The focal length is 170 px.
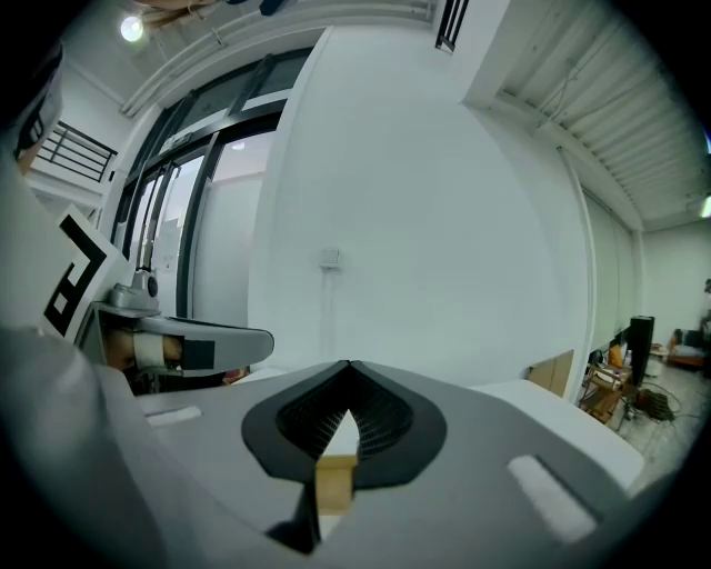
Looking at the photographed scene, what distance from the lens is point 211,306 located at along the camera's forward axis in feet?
3.429

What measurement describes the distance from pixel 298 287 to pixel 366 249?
1.034 ft

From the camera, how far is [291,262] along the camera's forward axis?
67.3 cm

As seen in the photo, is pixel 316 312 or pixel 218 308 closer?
pixel 316 312

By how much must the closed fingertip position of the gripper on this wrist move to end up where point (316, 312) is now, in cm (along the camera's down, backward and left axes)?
(7.5, -55.5, 14.5)

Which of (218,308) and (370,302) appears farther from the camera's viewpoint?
(218,308)

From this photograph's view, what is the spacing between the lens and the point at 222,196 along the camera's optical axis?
107.7 cm

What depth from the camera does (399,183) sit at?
0.654m

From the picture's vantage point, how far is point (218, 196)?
108.1cm

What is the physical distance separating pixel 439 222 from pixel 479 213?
220 millimetres

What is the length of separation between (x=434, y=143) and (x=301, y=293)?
962 mm

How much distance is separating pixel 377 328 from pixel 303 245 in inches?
17.72

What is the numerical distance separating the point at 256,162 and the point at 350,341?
1.484m

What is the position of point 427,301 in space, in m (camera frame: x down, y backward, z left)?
(0.081, -0.630, -0.290)

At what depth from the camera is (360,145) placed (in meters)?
0.669

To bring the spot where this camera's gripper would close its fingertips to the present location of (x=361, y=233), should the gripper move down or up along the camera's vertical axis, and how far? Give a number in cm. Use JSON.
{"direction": "up", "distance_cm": 24.3}

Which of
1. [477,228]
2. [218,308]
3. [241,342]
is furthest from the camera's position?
[218,308]

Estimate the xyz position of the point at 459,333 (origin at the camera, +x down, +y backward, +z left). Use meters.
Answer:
(0.219, -0.613, -0.437)

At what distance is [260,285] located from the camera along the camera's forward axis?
0.654 metres

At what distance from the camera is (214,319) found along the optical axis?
1.040 metres

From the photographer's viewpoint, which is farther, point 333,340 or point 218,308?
point 218,308

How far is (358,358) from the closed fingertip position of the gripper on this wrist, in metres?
0.591

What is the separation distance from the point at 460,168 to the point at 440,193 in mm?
209

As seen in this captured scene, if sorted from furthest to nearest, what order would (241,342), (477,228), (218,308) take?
1. (218,308)
2. (477,228)
3. (241,342)

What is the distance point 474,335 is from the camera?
0.607 meters

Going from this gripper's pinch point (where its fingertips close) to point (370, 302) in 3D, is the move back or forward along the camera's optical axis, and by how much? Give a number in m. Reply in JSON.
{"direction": "forward", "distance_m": 0.542}

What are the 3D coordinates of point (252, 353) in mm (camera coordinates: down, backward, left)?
(55, -111, 77)
